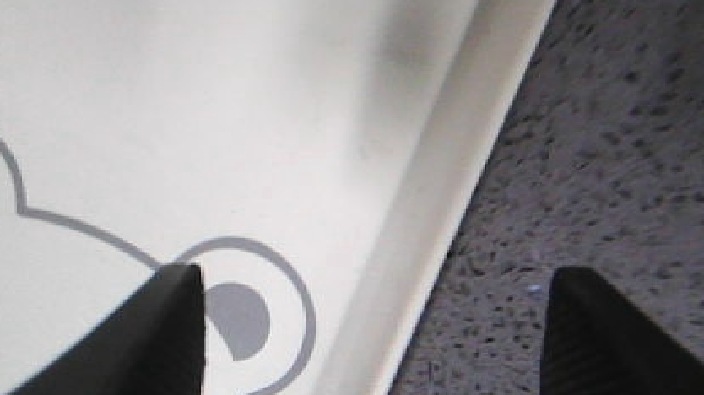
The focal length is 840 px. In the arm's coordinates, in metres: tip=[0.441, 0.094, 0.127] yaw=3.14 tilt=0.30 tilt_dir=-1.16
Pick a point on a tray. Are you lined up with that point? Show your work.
Tray: pixel (205, 2)
Where the gripper would land: (412, 238)
Error right in the image ~ -0.045 m
Error up in the image ~ 0.048 m
Image right, in the arm's axes = (cos(yaw), sin(yaw)) = (cos(3.14), sin(3.14)) = (-1.000, 0.002)
Image up, in the arm's axes = (-sin(yaw), cos(yaw)) = (-0.002, -1.000)
Move = error right * image right + error up * image up = -0.045 * (-1.000, 0.002) + 0.048 * (-0.002, -1.000) = (0.045, -0.048) m
Target = tip + move = (0.441, 0.094) + (0.045, -0.048) = (0.486, 0.046) m
Length of the move = sqrt(0.045**2 + (-0.048)**2) = 0.066 m
Lined up (within 0.02 m)? 0.066 >= 0.02, so no
